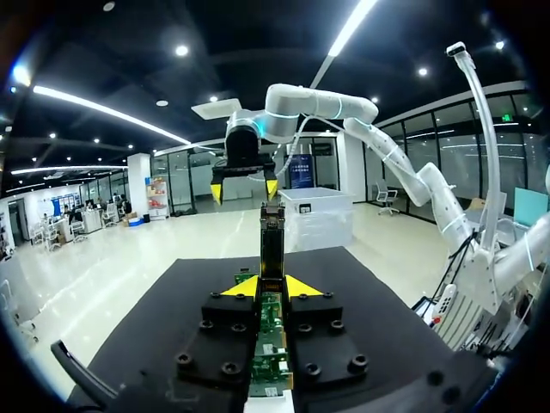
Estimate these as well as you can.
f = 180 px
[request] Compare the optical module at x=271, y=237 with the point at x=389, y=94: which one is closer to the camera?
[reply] The optical module at x=271, y=237 is the nearer one.
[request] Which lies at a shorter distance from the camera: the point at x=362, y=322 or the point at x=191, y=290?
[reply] The nearer one is the point at x=362, y=322.
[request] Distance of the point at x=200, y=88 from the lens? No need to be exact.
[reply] It's 2.4m away.
